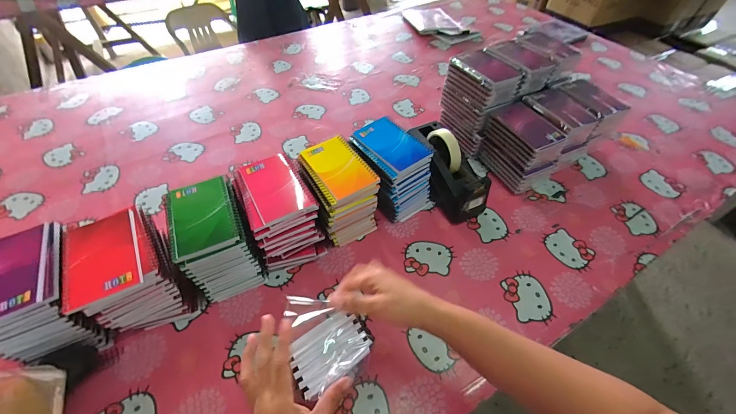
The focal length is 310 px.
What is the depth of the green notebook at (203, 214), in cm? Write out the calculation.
Edge pixels: (168, 229), (234, 207)
True size ~ 10.3 cm
Size in the image = sqrt((234 - 168)**2 + (229 - 207)**2) = 70 px
Distance = focal length * true size / size in the image = 310 * 10.3 / 70 = 45.6 cm
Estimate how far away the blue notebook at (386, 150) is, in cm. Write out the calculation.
Edge pixels: (368, 123), (417, 168)
True size ~ 11.9 cm
Size in the image = sqrt((417 - 368)**2 + (168 - 123)**2) = 67 px
Distance = focal length * true size / size in the image = 310 * 11.9 / 67 = 55.1 cm
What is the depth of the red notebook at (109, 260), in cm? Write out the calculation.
Edge pixels: (61, 294), (157, 259)
True size ~ 13.4 cm
Size in the image = sqrt((157 - 61)**2 + (294 - 259)**2) = 102 px
Distance = focal length * true size / size in the image = 310 * 13.4 / 102 = 40.7 cm
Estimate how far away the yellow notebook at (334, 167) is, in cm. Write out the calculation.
Edge pixels: (323, 141), (361, 198)
True size ~ 11.5 cm
Size in the image = sqrt((361 - 323)**2 + (198 - 141)**2) = 69 px
Distance = focal length * true size / size in the image = 310 * 11.5 / 69 = 51.7 cm
